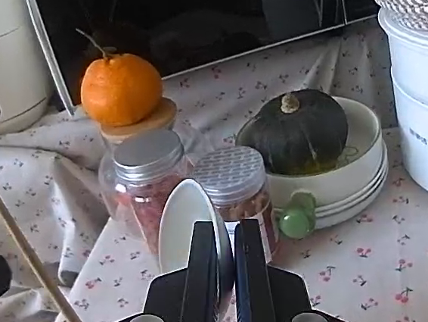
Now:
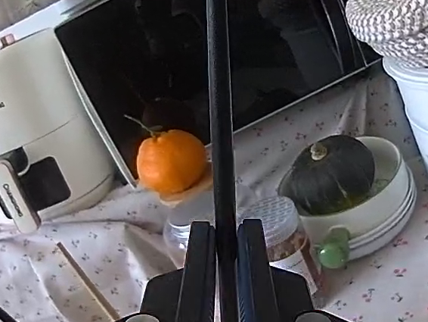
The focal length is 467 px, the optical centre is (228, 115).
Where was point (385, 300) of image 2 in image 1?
[346, 281]
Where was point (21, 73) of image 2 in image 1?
out of view
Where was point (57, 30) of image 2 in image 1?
out of view
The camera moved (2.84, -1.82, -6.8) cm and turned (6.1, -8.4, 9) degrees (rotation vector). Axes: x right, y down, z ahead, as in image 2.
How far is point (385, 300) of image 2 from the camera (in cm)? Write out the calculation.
In image 1: (346, 281)
Lens distortion: too large to triangulate
Estimated depth ≈ 41.4 cm
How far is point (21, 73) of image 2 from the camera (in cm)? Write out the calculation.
In image 1: out of view, so can't triangulate
Estimated depth ≈ 64.9 cm
